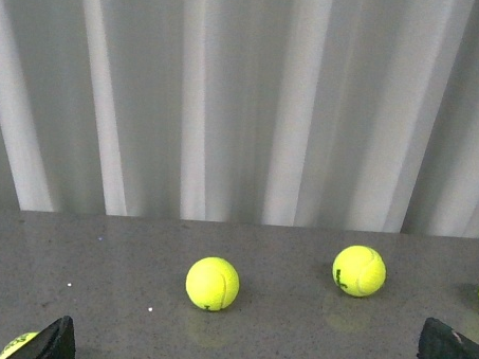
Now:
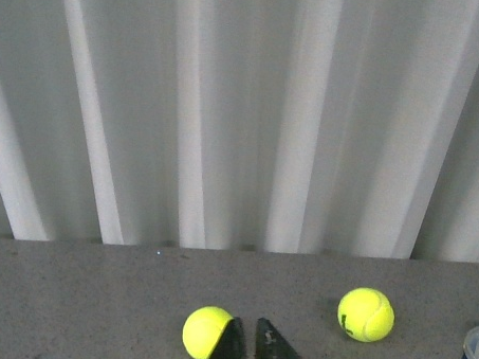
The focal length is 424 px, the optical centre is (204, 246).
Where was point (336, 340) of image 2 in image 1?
[331, 296]
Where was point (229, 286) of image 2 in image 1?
[229, 251]
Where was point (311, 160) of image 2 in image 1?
[307, 131]
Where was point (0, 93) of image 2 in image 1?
[15, 61]
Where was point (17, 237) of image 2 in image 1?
[24, 208]
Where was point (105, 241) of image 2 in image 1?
[109, 213]
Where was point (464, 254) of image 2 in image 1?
[450, 230]
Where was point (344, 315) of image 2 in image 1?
[338, 269]
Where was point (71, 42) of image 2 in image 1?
[85, 13]
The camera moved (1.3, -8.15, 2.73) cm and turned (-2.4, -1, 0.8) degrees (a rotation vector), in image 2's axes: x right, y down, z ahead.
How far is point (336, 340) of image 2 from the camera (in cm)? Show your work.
Match in image 1: (331, 296)
Lens distortion: small
With the camera's turn undone = (331, 296) rotated by (2.4, 1, -0.8) degrees = (339, 276)
Shift in y = 276 - 340 = -64 px
Pixels from centre = 276 - 246 = 30 px
Depth = (focal length · move down - pixels from centre · move ahead) / shift = (424 · (-8.15) - 30 · 2.73) / (-64) = (-3455.6 - 81.9) / (-64) = -3537.5 / (-64) = 55.3 cm
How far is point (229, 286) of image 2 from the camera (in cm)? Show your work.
Match in image 1: (229, 251)
Lens distortion: small
With the camera's turn undone = (229, 251) rotated by (2.4, 1, -0.8) degrees = (236, 233)
Shift in y = 233 - 286 = -53 px
Pixels from centre = 233 - 246 = -13 px
Depth = (focal length · move down - pixels from centre · move ahead) / shift = (424 · (-8.15) - (-13) · 2.73) / (-53) = (-3455.6 - (-35.49)) / (-53) = -3420.11 / (-53) = 64.5 cm
